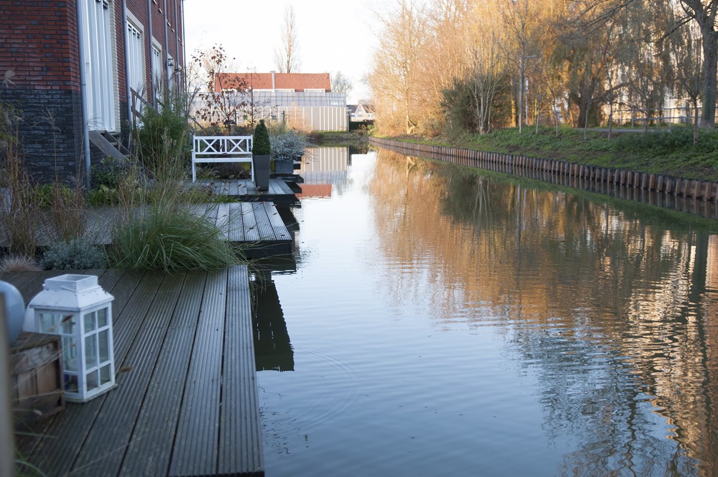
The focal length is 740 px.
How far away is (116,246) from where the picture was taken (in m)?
5.38

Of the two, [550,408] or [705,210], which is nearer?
[550,408]

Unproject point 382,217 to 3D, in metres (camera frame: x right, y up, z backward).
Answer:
(0.37, 0.32, -11.41)

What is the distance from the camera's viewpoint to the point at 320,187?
16.9 meters

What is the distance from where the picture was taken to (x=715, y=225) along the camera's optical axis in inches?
412

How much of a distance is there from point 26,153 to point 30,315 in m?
6.43

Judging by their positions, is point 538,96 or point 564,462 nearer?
point 564,462

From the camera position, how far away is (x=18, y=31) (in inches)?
338

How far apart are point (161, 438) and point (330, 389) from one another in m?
1.76

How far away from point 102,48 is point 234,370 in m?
10.1

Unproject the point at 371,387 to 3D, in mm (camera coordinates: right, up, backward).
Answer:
(70, -847, -4188)

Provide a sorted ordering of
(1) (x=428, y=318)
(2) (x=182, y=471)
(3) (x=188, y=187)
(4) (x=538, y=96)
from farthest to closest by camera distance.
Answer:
(4) (x=538, y=96), (3) (x=188, y=187), (1) (x=428, y=318), (2) (x=182, y=471)

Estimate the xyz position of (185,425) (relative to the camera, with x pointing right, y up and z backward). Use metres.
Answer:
(-0.61, -0.65, -2.58)

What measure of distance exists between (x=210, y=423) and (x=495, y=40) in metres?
28.8

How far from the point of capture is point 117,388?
2895mm

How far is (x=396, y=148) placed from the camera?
38.6m

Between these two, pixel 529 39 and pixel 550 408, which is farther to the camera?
pixel 529 39

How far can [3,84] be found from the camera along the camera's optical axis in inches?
334

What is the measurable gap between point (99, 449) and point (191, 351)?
1.06 m

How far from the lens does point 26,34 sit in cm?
862

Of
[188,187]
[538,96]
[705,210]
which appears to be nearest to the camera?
[188,187]

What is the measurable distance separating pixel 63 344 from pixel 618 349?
355 cm

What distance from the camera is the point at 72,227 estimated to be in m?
5.63
